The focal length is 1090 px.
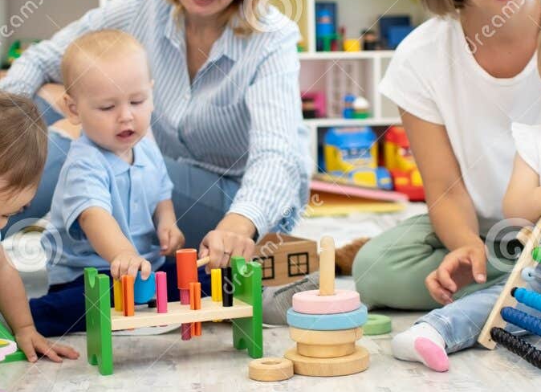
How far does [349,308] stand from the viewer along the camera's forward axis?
4.86ft

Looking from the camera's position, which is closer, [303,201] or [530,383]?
[530,383]

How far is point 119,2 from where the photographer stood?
6.66 ft

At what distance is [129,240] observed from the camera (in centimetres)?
171

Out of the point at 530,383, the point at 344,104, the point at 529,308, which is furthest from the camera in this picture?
the point at 344,104

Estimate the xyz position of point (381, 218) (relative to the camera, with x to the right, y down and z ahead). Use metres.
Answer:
(0.31, 0.06, 3.09)

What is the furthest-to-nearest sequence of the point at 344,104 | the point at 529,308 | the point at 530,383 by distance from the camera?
the point at 344,104 > the point at 529,308 > the point at 530,383

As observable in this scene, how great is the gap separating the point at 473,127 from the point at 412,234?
0.21 m

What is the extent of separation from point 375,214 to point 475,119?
1437 mm

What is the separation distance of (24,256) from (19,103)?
1084mm

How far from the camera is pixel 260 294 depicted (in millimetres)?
1540

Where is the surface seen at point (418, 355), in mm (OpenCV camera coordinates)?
(198, 215, 1517)

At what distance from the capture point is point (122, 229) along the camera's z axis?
172 cm

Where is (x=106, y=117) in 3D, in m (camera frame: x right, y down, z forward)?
(-0.25, -0.12, 1.66)

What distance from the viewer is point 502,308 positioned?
5.21 feet

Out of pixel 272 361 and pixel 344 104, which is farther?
pixel 344 104

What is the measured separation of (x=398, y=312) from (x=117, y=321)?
1.95 ft

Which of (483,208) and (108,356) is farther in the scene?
(483,208)

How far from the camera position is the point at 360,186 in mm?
3496

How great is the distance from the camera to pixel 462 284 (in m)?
1.75

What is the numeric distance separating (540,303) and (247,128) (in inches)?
24.8

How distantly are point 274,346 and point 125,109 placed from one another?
0.42 metres

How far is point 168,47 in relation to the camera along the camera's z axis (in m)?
1.94
